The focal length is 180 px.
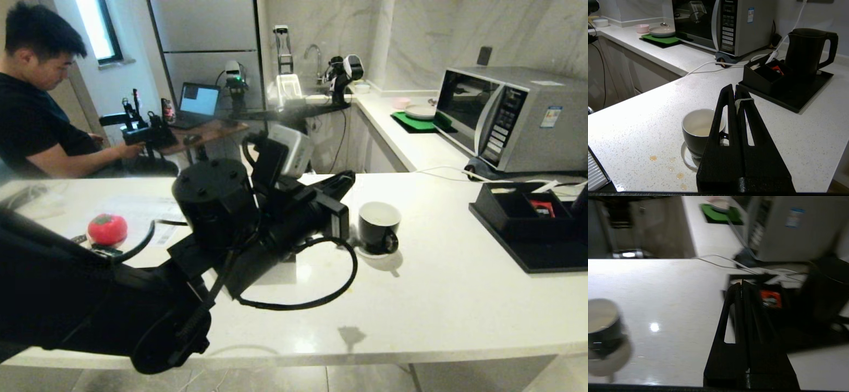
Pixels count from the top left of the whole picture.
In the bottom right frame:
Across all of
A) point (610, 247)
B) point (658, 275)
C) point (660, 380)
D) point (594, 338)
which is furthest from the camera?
point (610, 247)

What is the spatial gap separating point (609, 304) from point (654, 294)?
0.547 ft

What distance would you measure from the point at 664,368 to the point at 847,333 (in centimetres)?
50.1

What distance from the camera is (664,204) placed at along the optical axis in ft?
5.16

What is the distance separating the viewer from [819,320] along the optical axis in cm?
45.1

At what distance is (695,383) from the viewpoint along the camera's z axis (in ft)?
1.18

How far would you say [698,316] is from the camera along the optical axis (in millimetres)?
488

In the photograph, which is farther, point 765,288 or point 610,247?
point 610,247

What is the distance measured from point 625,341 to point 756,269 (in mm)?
513

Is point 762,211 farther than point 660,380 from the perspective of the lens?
Yes

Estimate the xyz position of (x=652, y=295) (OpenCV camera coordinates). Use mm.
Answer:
(-197, 3, 530)

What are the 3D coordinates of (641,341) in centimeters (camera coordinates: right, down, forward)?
(-18.1, 11.1, 41.8)

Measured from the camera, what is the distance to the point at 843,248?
0.68 metres

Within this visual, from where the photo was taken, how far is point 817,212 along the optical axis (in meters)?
0.60

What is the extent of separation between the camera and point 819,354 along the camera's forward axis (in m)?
0.43

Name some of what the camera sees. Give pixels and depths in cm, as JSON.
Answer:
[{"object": "cup", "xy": [593, 324], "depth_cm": 35.8}]

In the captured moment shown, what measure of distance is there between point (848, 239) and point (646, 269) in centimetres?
77.3

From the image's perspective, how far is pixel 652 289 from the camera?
54.9cm
